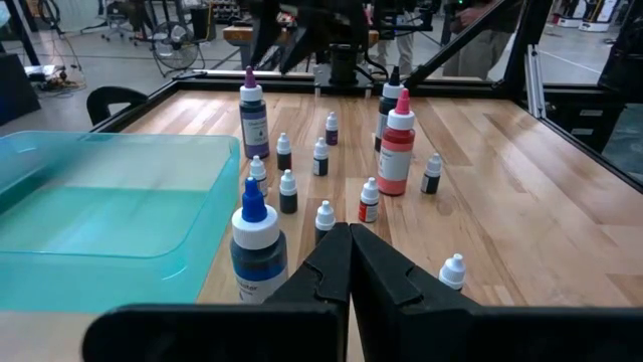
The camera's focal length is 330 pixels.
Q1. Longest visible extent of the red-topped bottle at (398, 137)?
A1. Roughly 0.118 m.

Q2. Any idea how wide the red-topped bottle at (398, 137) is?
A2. 0.032 m, roughly.

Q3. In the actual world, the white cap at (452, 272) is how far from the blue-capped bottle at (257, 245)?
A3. Looks like 0.143 m.

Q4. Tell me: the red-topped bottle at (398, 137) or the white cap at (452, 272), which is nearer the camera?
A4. The white cap is nearer.

